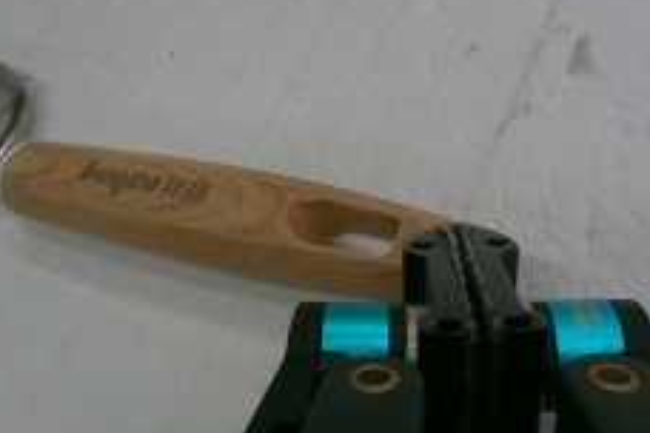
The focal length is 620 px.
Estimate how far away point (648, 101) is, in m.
0.117
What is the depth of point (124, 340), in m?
0.135
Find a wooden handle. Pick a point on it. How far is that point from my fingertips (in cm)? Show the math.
Where the fingertips would meet: pixel (438, 291), depth ≈ 11.2 cm
Wooden handle: pixel (246, 220), depth ≈ 12.1 cm
Forward = object depth − fingertip depth = 12.1 − 11.2 = 0.9 cm
Right of the fingertips ≈ -3.7 cm
Down from the fingertips ≈ -1.3 cm
Straight-line distance = √(forward² + right² + down²) = √(0.9² + (-3.7)² + (-1.3)²) = 4.0 cm
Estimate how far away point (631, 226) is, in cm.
10.7
